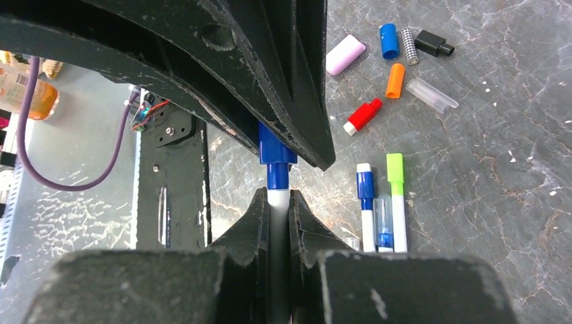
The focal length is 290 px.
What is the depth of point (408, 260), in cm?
3.4
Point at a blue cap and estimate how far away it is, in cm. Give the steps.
Pixel: (388, 30)
Edge pixels: (386, 23), (391, 59)
Size in the image = sqrt((391 - 386)^2 + (59 - 23)^2) = 36 px
Real size ≈ 3.4 cm
Depth = focal length * real size / size in the image = 290 * 3.4 / 36 = 27.4 cm
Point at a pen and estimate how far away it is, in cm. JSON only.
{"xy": [394, 158], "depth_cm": 24.2}
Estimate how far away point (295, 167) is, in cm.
29.9
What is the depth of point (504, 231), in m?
0.206
